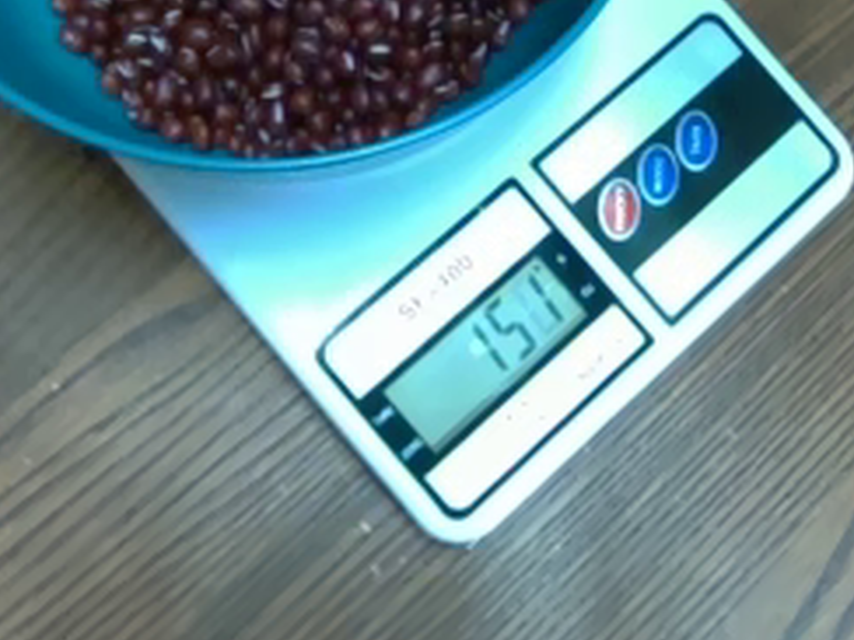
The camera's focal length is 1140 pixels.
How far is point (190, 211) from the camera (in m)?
0.29
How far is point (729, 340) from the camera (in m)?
0.31
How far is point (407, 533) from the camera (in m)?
0.29
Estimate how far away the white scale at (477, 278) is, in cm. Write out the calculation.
Real size ≈ 15.1 cm
Edges: (287, 363), (723, 0)
Size in pixels = √((723 − 287)² + (363 − 0)²) = 567 px
Distance = focal length × real size / size in pixels = 1140 × 15.1 / 567 = 30.4 cm
